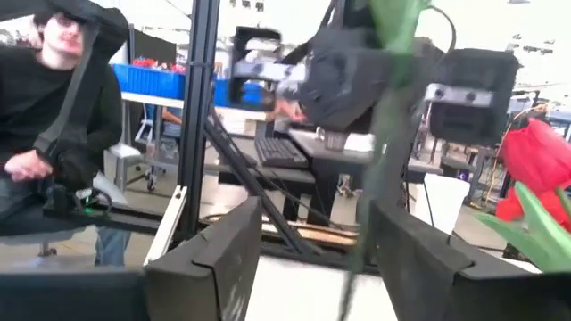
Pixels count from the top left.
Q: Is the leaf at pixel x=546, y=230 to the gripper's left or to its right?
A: Right.
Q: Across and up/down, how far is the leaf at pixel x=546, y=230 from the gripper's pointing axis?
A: 145 millimetres to the right, 43 millimetres down.
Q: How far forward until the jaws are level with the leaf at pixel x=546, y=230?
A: 51 millimetres.
